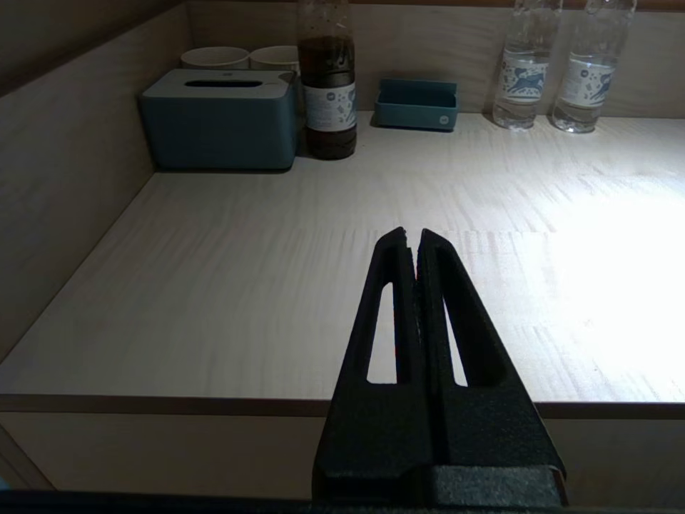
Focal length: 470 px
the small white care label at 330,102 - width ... 59 millimetres
